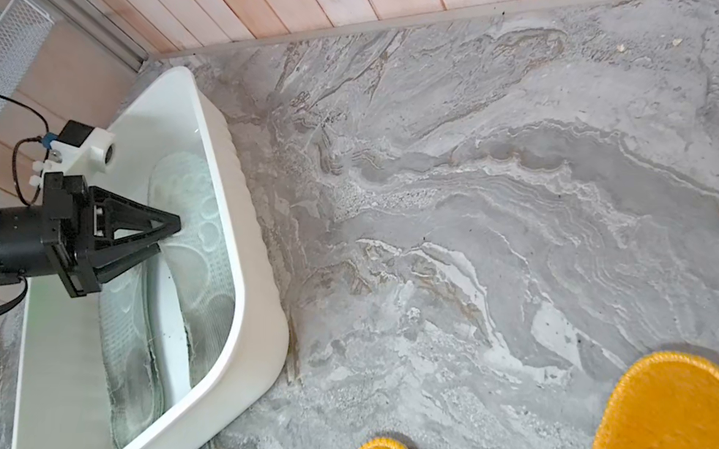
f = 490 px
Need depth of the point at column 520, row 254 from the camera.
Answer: 301 mm
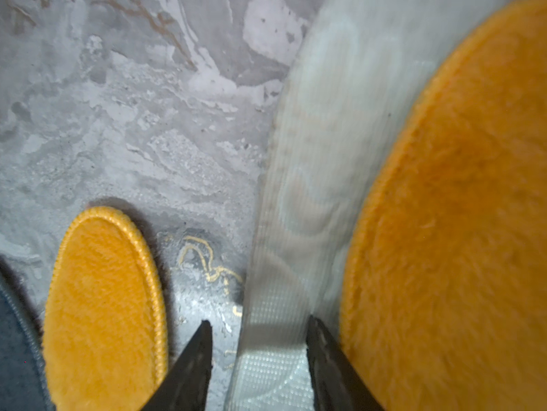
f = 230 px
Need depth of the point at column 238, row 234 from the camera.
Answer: 107 mm
